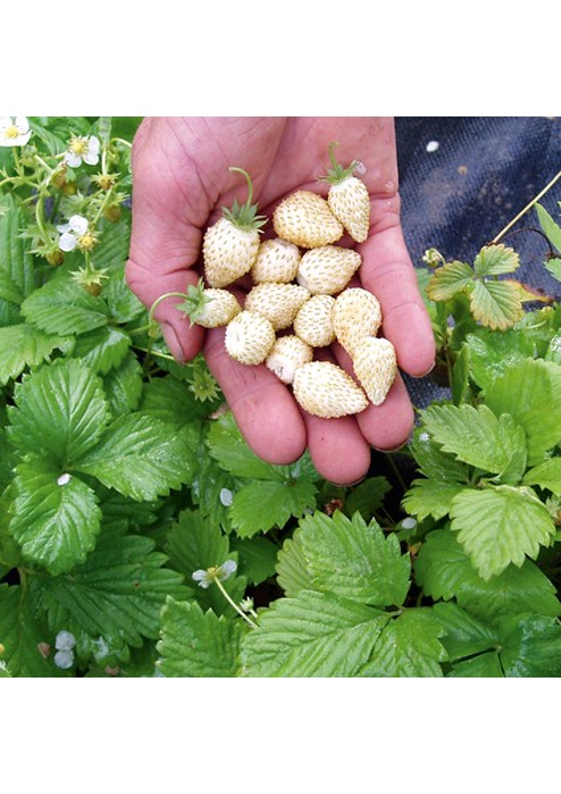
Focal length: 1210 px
How far into the scene is the white strawberry located at 232,241, counting from the camera? about 36.6 cm
Give an estimate of the overall length of the white strawberry located at 232,241. about 3.4 cm
How much is the width of the white strawberry located at 232,241? about 1.6 cm
